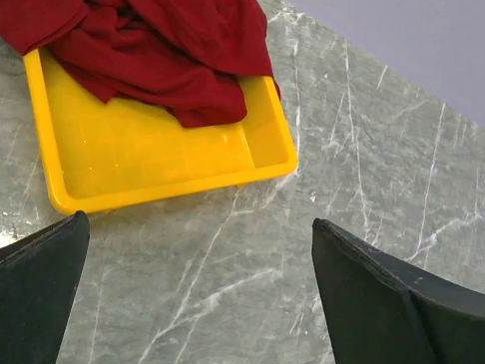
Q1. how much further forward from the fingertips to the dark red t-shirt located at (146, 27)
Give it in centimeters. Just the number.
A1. 29.2

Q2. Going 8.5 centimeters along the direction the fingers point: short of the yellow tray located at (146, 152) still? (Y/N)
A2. Y

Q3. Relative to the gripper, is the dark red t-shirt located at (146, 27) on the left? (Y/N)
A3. Y

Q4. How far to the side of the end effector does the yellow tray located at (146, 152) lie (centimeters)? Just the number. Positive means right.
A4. -6.7

